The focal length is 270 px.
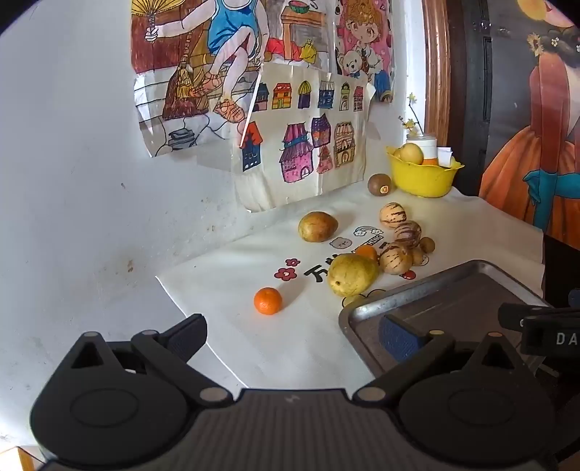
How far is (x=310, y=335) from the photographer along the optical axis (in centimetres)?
29.0

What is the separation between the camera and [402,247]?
366mm

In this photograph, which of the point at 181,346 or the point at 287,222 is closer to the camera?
the point at 181,346

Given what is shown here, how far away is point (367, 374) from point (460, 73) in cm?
94.5

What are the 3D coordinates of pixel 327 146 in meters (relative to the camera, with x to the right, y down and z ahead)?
(0.073, -0.217, 0.521)

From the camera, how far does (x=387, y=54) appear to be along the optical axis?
538mm

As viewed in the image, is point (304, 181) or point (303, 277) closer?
point (303, 277)

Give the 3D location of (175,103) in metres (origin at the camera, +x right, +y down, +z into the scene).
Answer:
(-0.160, -0.202, 0.302)

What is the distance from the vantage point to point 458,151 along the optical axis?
0.793 metres

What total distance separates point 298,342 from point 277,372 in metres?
0.045

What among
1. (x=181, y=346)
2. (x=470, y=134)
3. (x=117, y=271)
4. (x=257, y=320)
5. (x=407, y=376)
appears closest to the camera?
(x=407, y=376)

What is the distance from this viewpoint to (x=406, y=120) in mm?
641

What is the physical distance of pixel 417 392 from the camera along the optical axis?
2.21 inches

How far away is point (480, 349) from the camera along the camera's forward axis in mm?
70

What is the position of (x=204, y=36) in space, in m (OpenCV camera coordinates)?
(-0.124, -0.304, 0.273)

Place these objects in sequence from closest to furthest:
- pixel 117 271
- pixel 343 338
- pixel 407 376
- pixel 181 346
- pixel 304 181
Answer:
pixel 407 376 < pixel 181 346 < pixel 343 338 < pixel 117 271 < pixel 304 181

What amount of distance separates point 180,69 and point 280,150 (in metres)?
0.227

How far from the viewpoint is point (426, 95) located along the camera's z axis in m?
0.615

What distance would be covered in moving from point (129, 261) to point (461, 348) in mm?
407

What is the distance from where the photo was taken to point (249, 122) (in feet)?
1.279

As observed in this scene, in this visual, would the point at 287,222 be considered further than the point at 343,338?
Yes

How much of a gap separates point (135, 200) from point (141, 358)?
12.64 inches

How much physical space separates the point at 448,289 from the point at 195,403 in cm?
38.1
